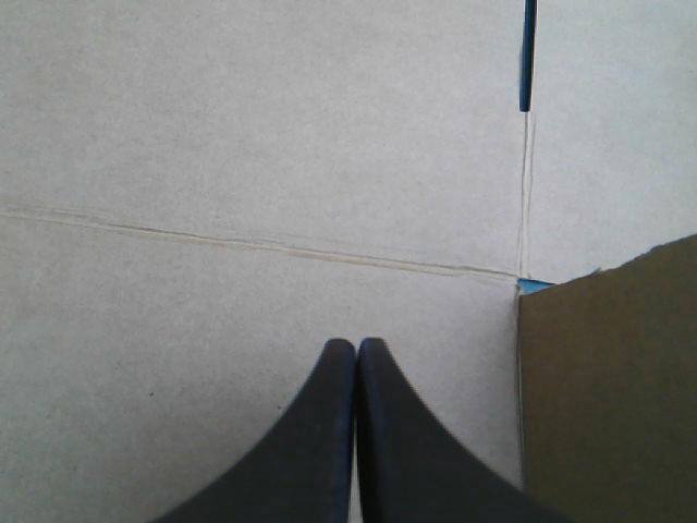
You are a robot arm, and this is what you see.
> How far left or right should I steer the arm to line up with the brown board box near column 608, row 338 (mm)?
Just about 67 mm right.
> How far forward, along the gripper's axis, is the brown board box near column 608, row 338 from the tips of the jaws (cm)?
The brown board box near column 608, row 338 is 2.1 cm ahead.
